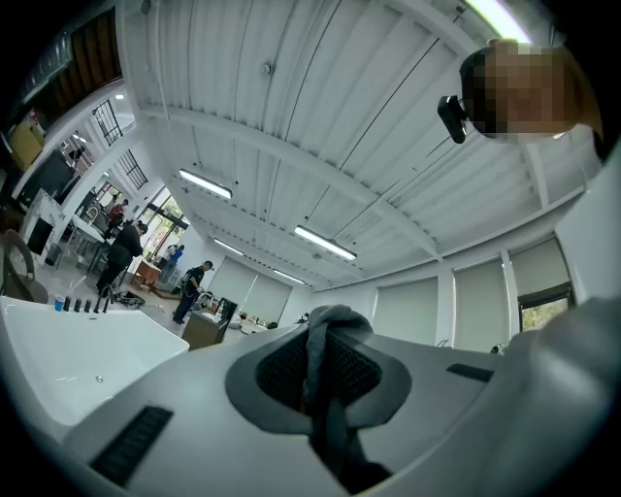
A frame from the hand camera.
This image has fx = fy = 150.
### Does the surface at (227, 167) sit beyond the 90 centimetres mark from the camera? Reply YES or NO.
YES.

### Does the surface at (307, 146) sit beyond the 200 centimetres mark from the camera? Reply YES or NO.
NO.

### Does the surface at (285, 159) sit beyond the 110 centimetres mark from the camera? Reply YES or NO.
YES.

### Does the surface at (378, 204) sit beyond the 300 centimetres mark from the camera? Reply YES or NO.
NO.

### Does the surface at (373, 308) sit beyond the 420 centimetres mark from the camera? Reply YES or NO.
NO.

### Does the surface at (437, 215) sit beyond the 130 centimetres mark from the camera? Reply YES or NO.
YES.

